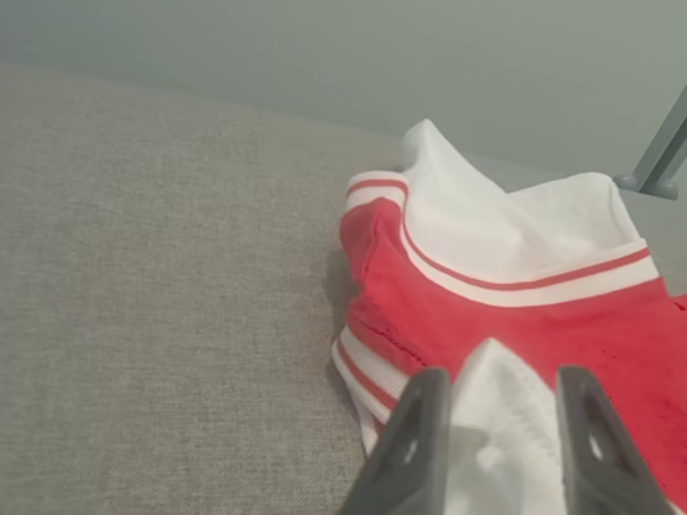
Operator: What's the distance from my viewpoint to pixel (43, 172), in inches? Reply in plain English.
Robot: The distance between the lens and pixel (43, 172) is 9.6 in.
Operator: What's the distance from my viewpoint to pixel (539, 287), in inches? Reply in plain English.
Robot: The distance between the lens and pixel (539, 287) is 8.9 in.
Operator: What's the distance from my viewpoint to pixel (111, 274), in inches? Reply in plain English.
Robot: The distance between the lens and pixel (111, 274) is 8.3 in.
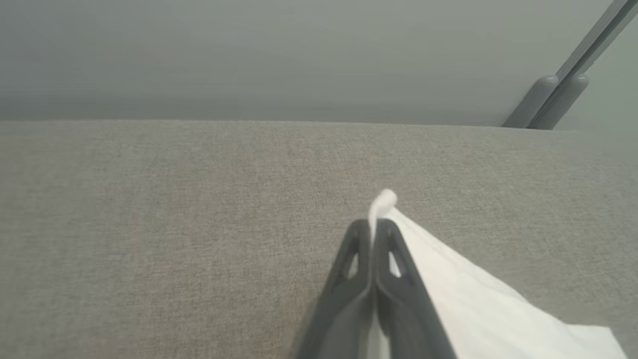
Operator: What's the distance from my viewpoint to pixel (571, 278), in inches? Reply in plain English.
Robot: The distance between the lens and pixel (571, 278) is 6.8 in.
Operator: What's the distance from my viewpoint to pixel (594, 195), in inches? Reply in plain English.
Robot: The distance between the lens and pixel (594, 195) is 8.6 in.
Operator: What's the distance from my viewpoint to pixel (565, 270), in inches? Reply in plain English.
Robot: The distance between the lens and pixel (565, 270) is 6.9 in.
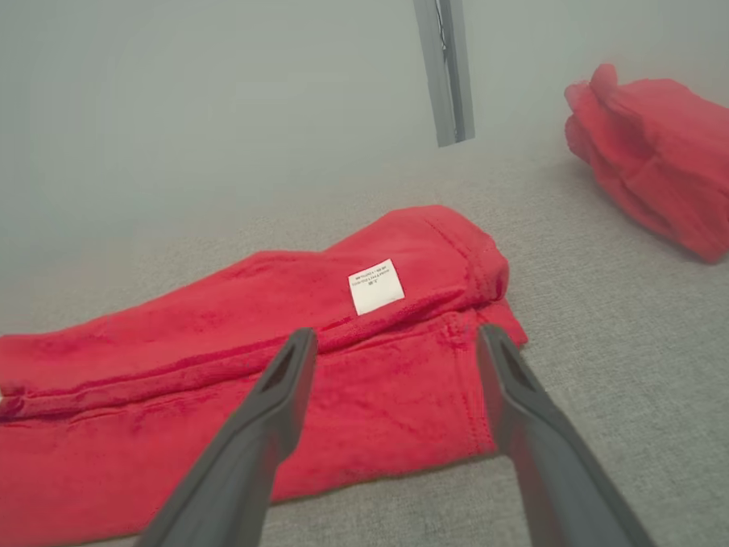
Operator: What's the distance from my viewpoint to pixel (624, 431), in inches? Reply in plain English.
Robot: The distance between the lens and pixel (624, 431) is 5.6 in.
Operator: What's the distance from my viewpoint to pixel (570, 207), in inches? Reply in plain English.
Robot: The distance between the lens and pixel (570, 207) is 10.2 in.
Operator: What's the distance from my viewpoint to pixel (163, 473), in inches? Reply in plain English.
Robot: The distance between the lens and pixel (163, 473) is 6.7 in.
